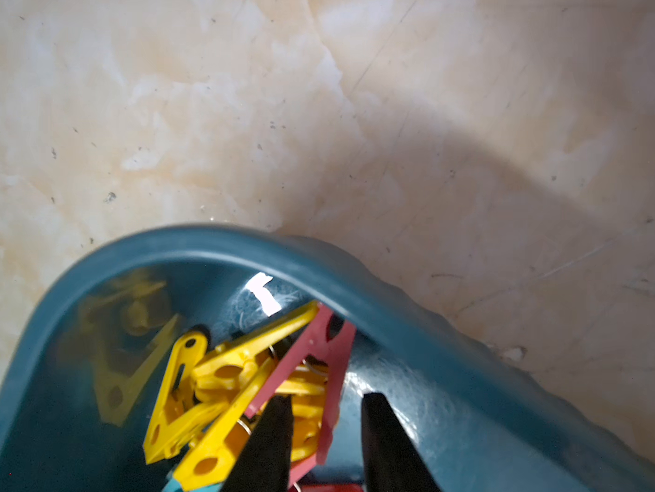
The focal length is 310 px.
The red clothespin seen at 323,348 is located 2.0 cm from the end effector's fingertips.
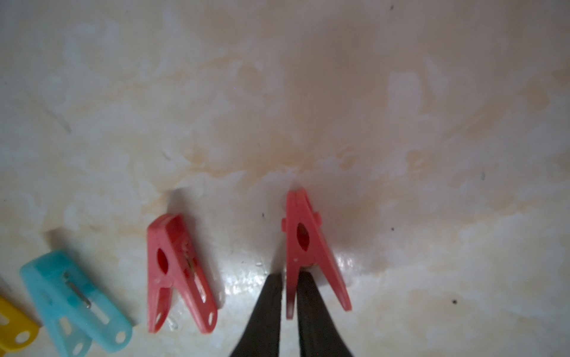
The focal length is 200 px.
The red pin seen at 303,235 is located 3.3 cm from the end effector's fingertips.
